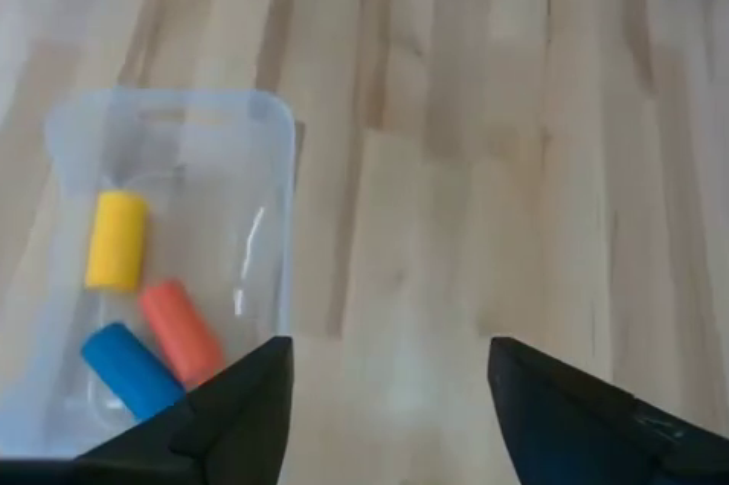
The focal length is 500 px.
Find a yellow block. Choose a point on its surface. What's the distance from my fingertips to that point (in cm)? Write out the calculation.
Where the fingertips would meet: at (394, 357), depth: about 11.0 cm
Yellow block: at (122, 206), depth: about 29.8 cm
Forward = object depth - fingertip depth = 29.8 - 11.0 = 18.8 cm
Right of the fingertips: about -14.7 cm
Down from the fingertips: about -5.8 cm
Straight-line distance = sqrt(forward^2 + right^2 + down^2) = sqrt(18.8^2 + (-14.7)^2 + (-5.8)^2) = 24.6 cm
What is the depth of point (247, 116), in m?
0.352
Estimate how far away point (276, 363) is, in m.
0.090
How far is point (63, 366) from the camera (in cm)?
29.7
